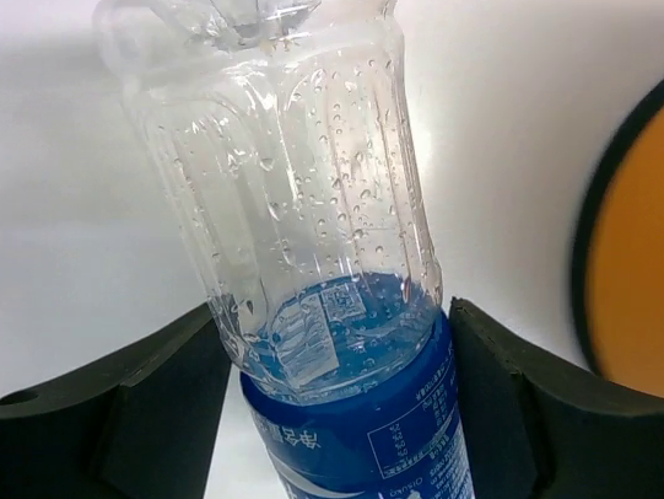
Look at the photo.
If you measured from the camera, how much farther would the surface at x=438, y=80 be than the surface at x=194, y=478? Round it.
approximately 0.09 metres

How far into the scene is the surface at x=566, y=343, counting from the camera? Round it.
approximately 0.25 metres

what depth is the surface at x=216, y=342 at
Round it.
approximately 0.13 metres

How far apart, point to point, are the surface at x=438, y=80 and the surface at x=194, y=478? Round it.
approximately 0.18 metres

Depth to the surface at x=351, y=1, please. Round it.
approximately 0.19 metres

